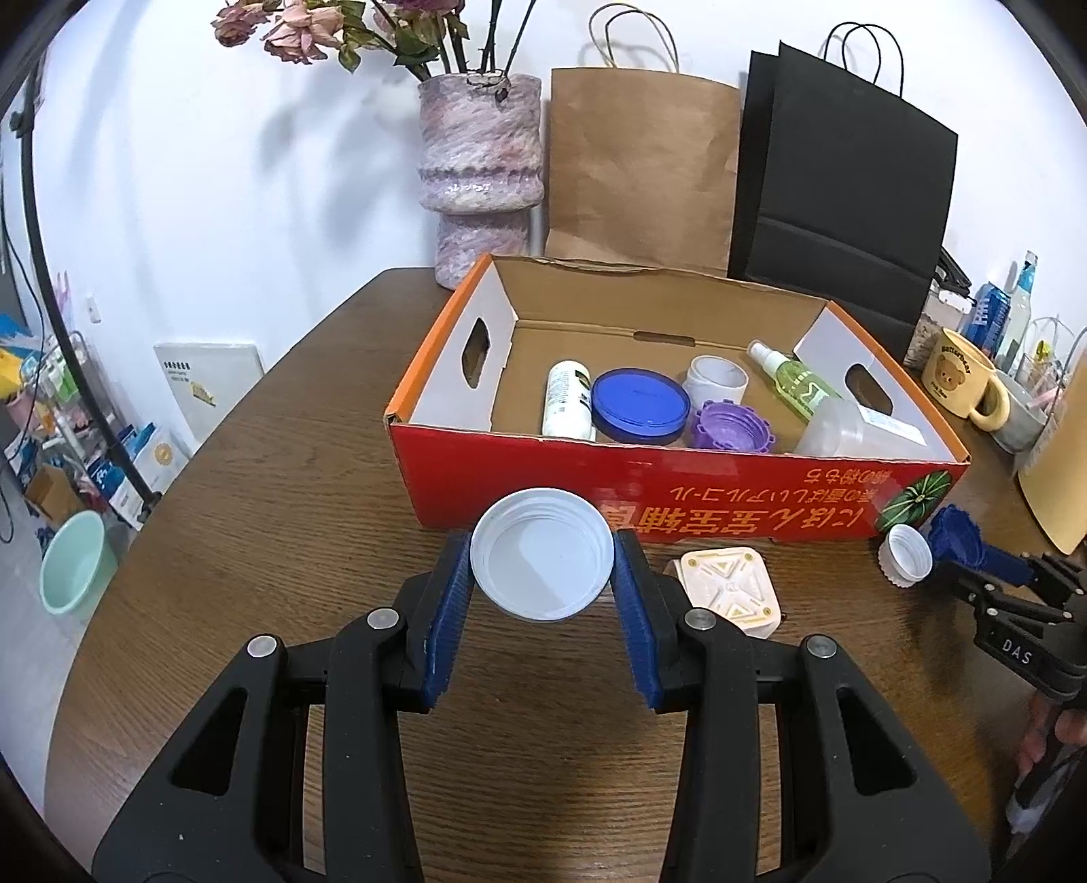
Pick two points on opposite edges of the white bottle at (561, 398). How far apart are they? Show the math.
Physical span ≈ 2.7 cm
Opposite edges: (545, 397), (590, 401)
Span in the image = √((590 − 545)² + (401 − 397)²) = 45 px
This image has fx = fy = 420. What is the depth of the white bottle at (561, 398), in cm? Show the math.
Distance = focal length × physical span ÷ span in the image = 420 × 2.7 ÷ 45 = 25.2 cm
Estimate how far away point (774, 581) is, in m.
0.180
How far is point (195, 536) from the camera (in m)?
0.179
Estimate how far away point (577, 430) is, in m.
0.227
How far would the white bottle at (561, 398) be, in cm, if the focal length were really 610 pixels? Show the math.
Distance = focal length × physical span ÷ span in the image = 610 × 2.7 ÷ 45 = 36.6 cm
